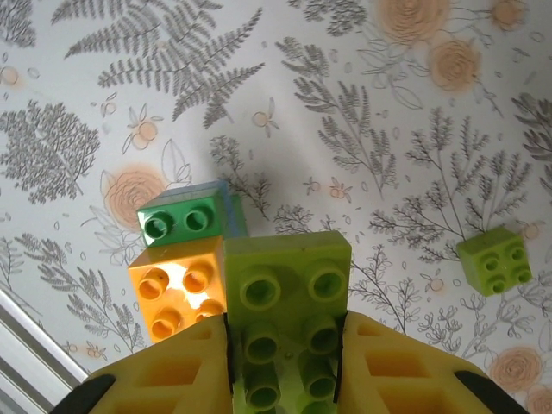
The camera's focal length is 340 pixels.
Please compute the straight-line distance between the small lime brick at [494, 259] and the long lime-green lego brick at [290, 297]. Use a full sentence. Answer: The 3D distance between the small lime brick at [494, 259] and the long lime-green lego brick at [290, 297] comes to 6.6 in.
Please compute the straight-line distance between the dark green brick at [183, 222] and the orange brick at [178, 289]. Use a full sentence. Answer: The 3D distance between the dark green brick at [183, 222] and the orange brick at [178, 289] comes to 1.0 in.
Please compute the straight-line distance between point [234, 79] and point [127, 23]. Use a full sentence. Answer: The 3D distance between point [234, 79] and point [127, 23] comes to 2.6 in.
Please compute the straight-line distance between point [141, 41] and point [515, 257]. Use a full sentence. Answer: The 3D distance between point [141, 41] and point [515, 257] comes to 9.9 in.
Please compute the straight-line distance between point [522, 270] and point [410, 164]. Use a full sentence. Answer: The 3D distance between point [522, 270] and point [410, 164] comes to 3.6 in.
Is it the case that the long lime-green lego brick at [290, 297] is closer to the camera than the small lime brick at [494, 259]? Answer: yes
